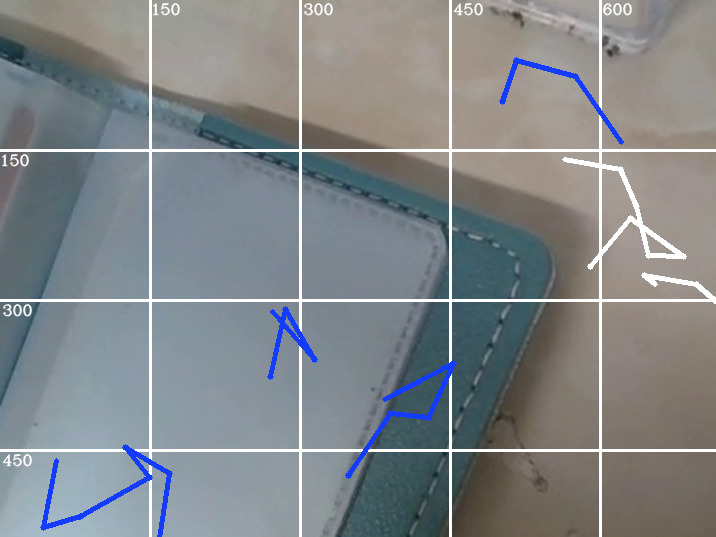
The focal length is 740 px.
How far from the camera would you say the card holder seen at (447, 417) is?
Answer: ~9.1cm
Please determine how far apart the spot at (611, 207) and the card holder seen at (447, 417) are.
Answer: ~3.5cm
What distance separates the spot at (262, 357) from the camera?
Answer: ~10.1cm
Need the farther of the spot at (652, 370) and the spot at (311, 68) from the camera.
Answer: the spot at (311, 68)
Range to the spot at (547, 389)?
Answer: ~9.6cm
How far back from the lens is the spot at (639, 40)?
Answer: ~9.9cm
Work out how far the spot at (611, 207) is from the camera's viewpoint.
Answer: ~9.7cm
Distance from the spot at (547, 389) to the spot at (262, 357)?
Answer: ~3.9cm
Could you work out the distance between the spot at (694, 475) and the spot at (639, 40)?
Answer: ~5.7cm
